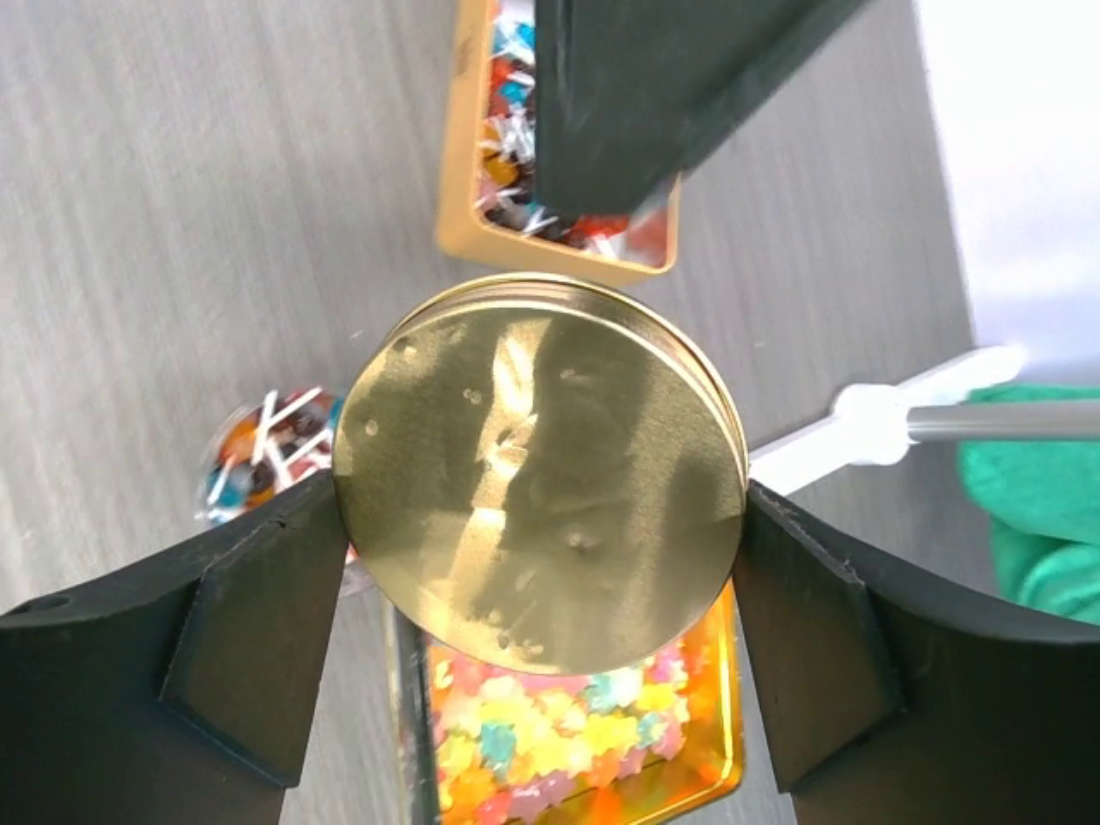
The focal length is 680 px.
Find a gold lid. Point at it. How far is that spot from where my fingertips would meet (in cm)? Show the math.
Where the fingertips would meet: pixel (539, 493), depth ≈ 14.9 cm
Gold lid: pixel (540, 463), depth ≈ 12.3 cm
Forward = object depth - fingertip depth = 12.3 - 14.9 = -2.6 cm
Right of the fingertips ≈ 0.1 cm
Down from the fingertips ≈ -0.9 cm
Straight-line distance = √(forward² + right² + down²) = √((-2.6)² + 0.1² + (-0.9)²) = 2.8 cm
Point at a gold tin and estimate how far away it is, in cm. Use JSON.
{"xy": [464, 232], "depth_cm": 31.6}
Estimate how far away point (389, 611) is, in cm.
31.6
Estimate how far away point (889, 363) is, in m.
0.518
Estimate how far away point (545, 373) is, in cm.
11.7
